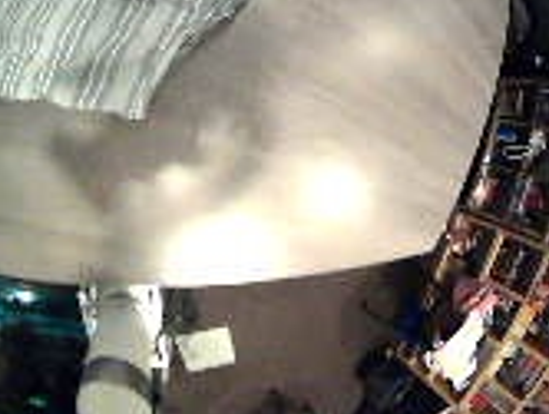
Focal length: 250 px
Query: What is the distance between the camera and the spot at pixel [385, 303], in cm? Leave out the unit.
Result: 164
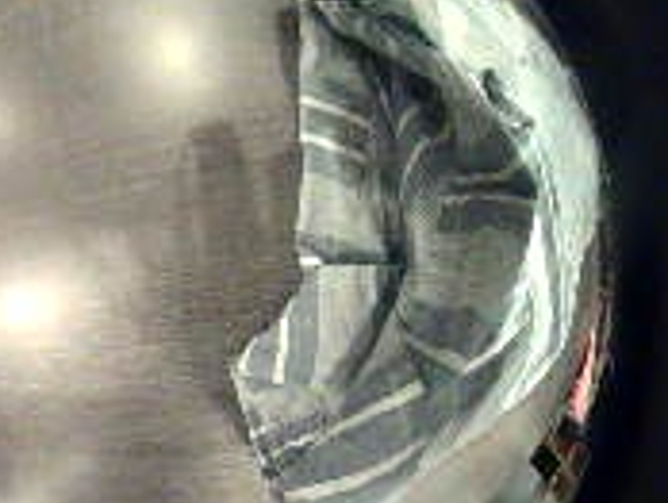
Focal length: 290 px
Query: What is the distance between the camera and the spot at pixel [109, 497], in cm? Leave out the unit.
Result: 9
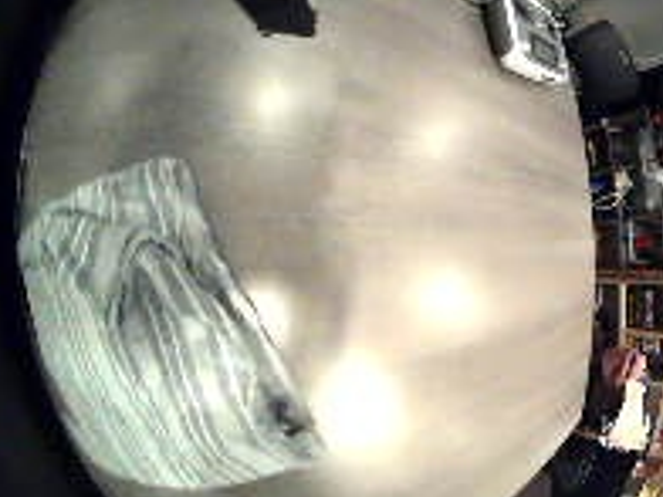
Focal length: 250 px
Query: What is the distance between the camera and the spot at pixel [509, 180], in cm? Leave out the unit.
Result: 25
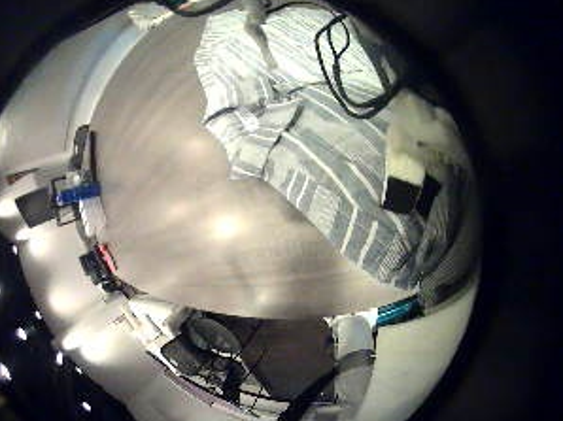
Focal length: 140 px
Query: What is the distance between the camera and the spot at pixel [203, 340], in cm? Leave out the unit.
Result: 85
